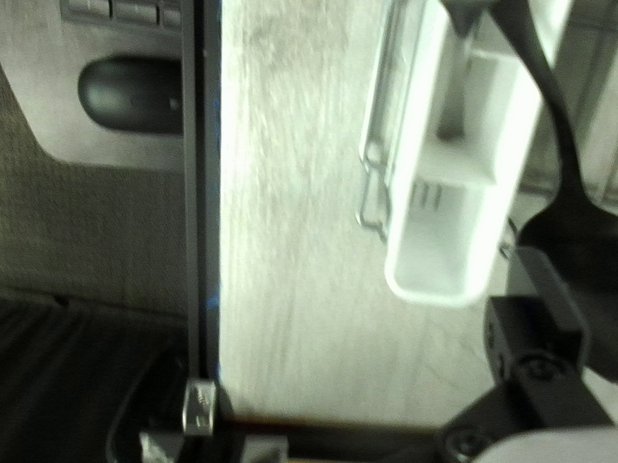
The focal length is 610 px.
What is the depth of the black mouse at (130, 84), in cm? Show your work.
Physical span ≈ 6.2 cm
Edges: (129, 131), (131, 56)
Span in the image = √((131 - 129)² + (131 - 56)²) = 75 px
Depth = focal length · physical span / span in the image = 610 · 6.2 / 75 = 50.4 cm
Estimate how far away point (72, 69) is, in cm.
52.2
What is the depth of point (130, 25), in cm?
50.4
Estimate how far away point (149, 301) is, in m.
1.37
